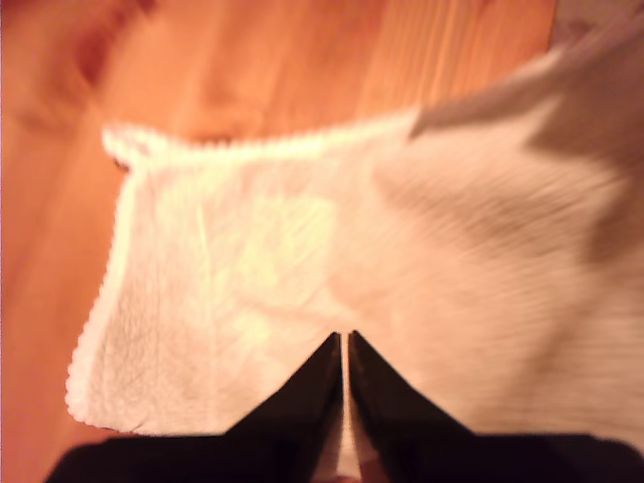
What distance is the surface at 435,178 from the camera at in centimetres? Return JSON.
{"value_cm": 22.0}

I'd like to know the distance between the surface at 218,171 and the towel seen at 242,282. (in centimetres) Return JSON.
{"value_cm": 5.9}

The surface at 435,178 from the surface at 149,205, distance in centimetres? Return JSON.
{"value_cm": 14.4}

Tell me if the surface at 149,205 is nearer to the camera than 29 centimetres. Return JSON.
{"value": true}

